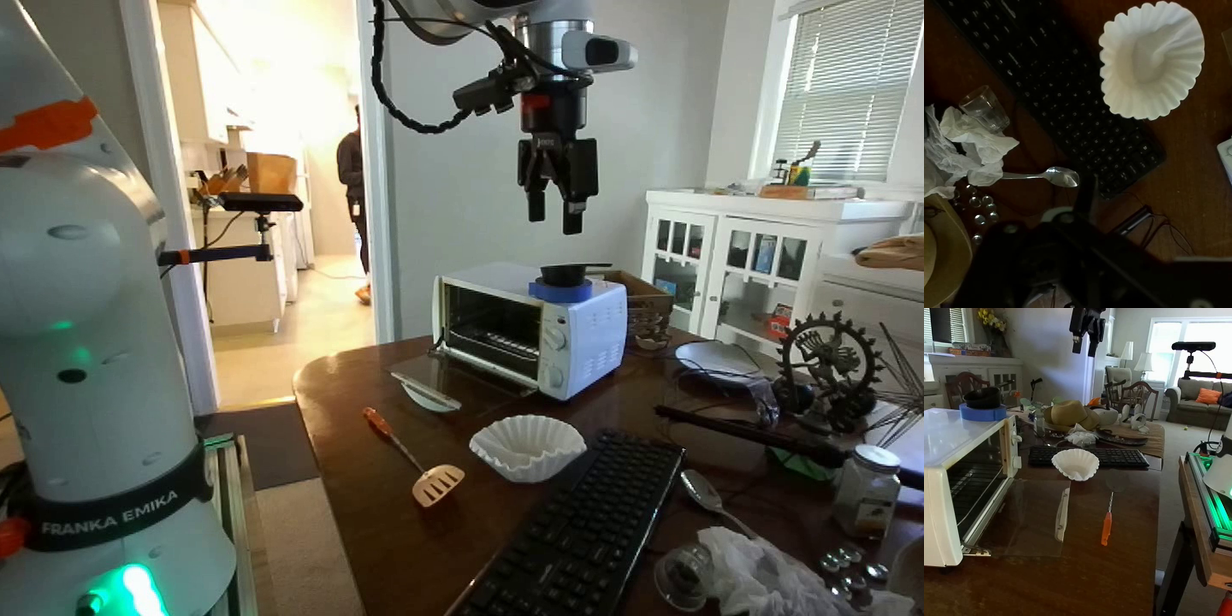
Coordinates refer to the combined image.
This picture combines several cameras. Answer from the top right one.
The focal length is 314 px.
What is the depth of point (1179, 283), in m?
0.07
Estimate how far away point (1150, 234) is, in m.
0.62
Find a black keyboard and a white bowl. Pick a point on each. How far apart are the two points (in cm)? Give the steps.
Black keyboard: at (1050, 81), depth ~ 47.0 cm
White bowl: at (1151, 61), depth ~ 48.3 cm
Gap in the image plane ~ 15.6 cm
Depth gap = 48.3 - 47.0 = 1.3 cm
Straight-line distance = sqrt(gap in the image plane**2 + depth gap**2) = sqrt(15.6**2 + 1.3**2) = 15.7 cm
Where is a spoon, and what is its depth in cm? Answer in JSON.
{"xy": [1061, 176], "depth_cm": 54.3}
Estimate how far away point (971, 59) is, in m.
0.47
